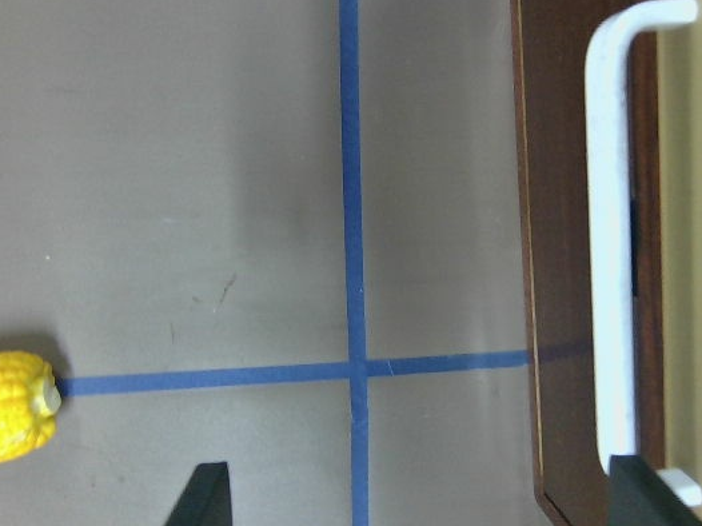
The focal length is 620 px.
1. Distance of the spot at pixel (654, 230) from camera < 33 cm? Return a boolean.
True
2. distance camera the spot at pixel (487, 176)
34.7 cm.
3. What's the camera depth reading for the spot at pixel (200, 382)?
34.4 cm.
4. i need the depth for the spot at pixel (84, 271)
32.8 cm.
5. Tell me the distance from the camera to the spot at pixel (623, 219).
19.8 cm.
6. What distance separates the spot at pixel (654, 230) from the spot at pixel (200, 382)?
24.1 cm.
